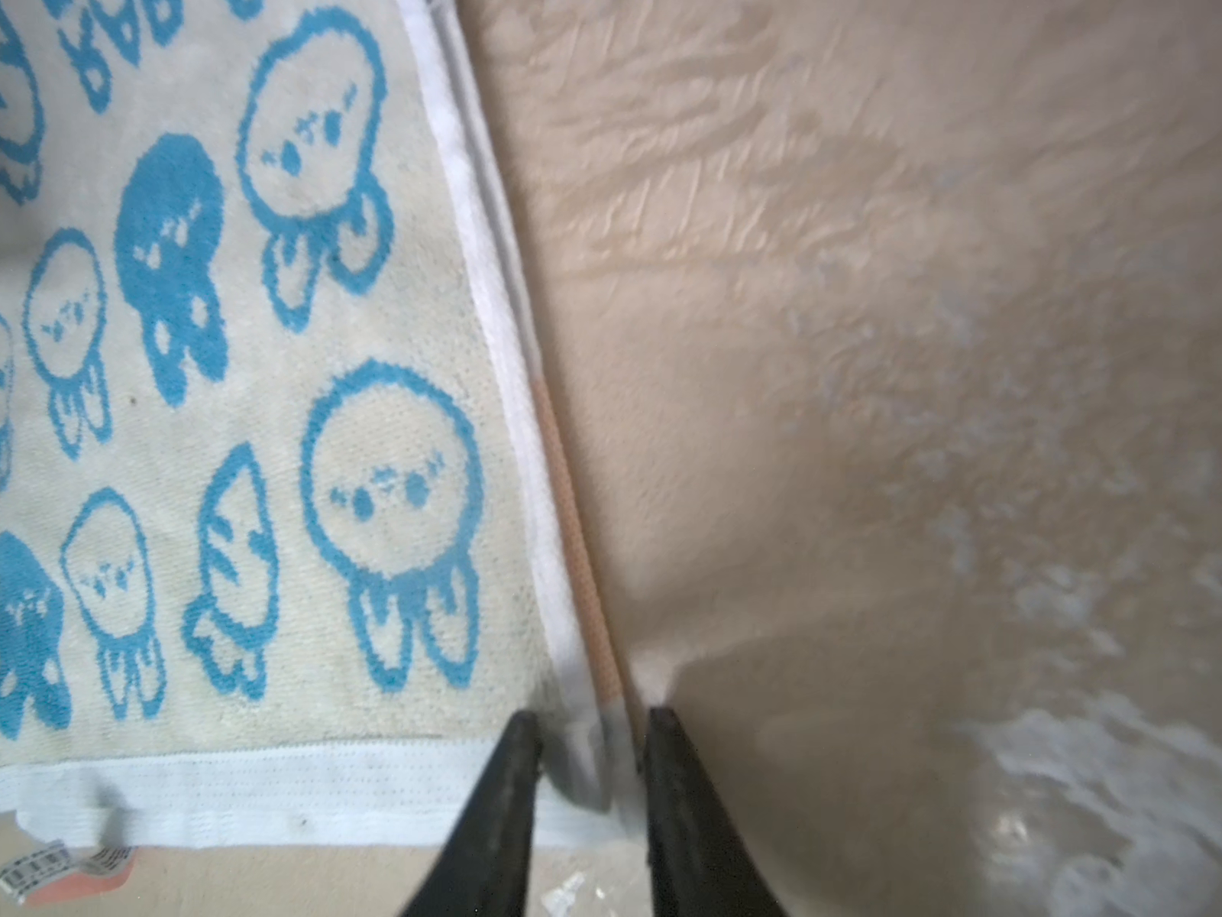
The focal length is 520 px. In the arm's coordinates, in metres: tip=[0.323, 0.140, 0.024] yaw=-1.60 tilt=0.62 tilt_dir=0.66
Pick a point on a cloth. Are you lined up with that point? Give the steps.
Cloth: at (191, 237)
Spot straight below the gripper: (596, 735)
Error right in the image ≈ -0.113 m
Error up in the image ≈ 0.104 m
Image right, in the arm's axes = (cos(yaw), sin(yaw)) = (cos(-1.60), sin(-1.60)) = (-0.029, -1.000)
Image up, in the arm's axes = (-sin(yaw), cos(yaw)) = (1.000, -0.029)
Move = error right × image right + error up × image up = -0.113 × (-0.029, -1.000) + 0.104 × (1.000, -0.029) = (0.107, 0.110) m
Target = tip + move = (0.323, 0.140) + (0.107, 0.110) = (0.430, 0.250) m
Distance to move = √(0.107² + 0.110²) = 0.153 m
Lined up (within 0.02 m)? 0.153 ≥ 0.02, so no
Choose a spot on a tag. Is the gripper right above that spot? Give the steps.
Tag: at (43, 876)
Spot straight below the gripper: (596, 735)
Error right in the image ≈ -0.186 m
Error up in the image ≈ -0.074 m
Image right, in the arm's axes = (cos(yaw), sin(yaw)) = (cos(-1.60), sin(-1.60)) = (-0.029, -1.000)
Image up, in the arm's axes = (-sin(yaw), cos(yaw)) = (1.000, -0.029)
Move = error right × image right + error up × image up = -0.186 × (-0.029, -1.000) + (-0.074) × (1.000, -0.029) = (-0.069, 0.188) m
Target = tip + move = (0.323, 0.140) + (-0.069, 0.188) = (0.254, 0.328) m
Distance to move = √((-0.069)² + 0.188²) = 0.200 m
Lined up (within 0.02 m)? 0.200 ≥ 0.02, so no
